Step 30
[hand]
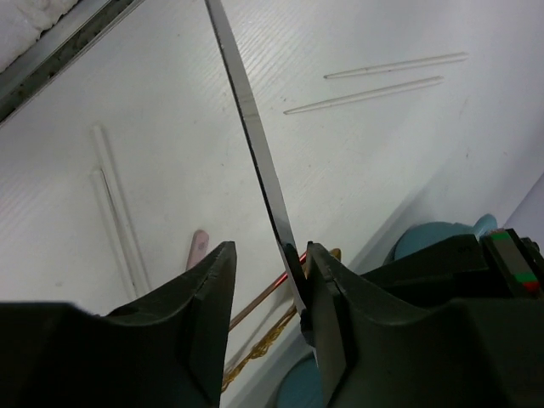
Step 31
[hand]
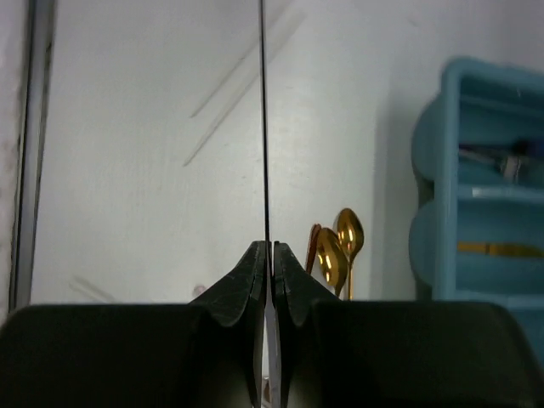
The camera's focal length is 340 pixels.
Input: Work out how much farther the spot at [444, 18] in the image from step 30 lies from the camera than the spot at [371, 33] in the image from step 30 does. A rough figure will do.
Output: Approximately 5 centimeters.
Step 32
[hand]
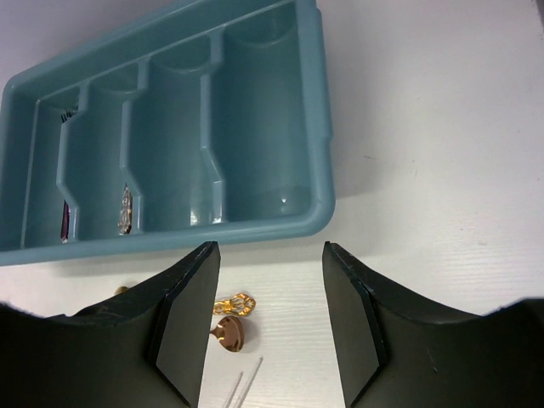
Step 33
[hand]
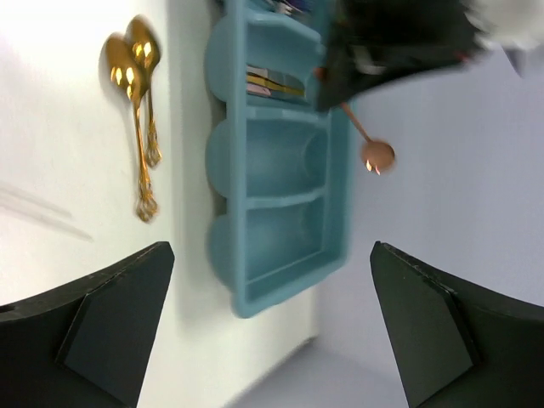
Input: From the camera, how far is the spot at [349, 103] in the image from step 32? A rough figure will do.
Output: I'd estimate 38 centimeters.
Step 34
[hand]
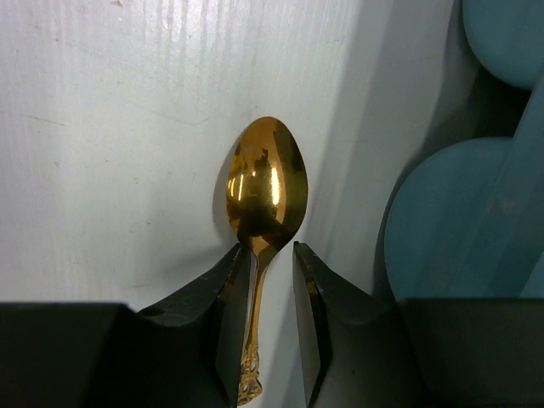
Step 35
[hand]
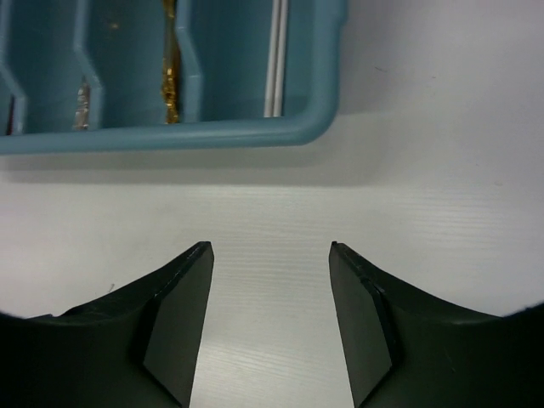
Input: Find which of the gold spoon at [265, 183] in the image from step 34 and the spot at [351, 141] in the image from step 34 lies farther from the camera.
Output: It would be the spot at [351, 141] in the image from step 34.
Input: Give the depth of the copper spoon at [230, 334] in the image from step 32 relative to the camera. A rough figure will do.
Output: I'd say 38 centimeters.
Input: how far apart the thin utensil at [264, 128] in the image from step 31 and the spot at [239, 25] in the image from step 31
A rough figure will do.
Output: Somewhere around 12 centimeters.
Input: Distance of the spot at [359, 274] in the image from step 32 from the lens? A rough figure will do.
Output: Close to 10 centimeters.
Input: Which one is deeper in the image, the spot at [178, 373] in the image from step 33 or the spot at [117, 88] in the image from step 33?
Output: the spot at [178, 373] in the image from step 33
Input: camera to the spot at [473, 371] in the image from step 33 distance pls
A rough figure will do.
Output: That's 7 centimeters.
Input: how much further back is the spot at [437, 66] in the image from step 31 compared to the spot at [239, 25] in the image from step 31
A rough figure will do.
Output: About 7 centimeters.
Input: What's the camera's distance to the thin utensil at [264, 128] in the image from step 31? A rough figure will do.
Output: I'd say 37 centimeters.
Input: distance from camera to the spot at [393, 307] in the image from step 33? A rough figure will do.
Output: That's 12 centimeters.
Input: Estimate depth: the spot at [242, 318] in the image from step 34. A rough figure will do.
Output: The camera is 13 centimeters from the spot at [242, 318] in the image from step 34.
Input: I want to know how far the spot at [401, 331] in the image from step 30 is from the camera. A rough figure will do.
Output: 4 centimeters or so.
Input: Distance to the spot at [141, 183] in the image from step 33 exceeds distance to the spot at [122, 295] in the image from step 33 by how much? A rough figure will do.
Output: Close to 28 centimeters.
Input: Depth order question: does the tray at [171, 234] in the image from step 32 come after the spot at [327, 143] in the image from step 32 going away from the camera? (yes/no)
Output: Yes
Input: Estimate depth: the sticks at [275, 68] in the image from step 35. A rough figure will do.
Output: Its depth is about 33 centimeters.
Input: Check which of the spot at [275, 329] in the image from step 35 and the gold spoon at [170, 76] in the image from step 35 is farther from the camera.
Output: The gold spoon at [170, 76] in the image from step 35 is more distant.
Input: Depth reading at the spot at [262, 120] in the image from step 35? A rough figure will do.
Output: About 23 centimeters.
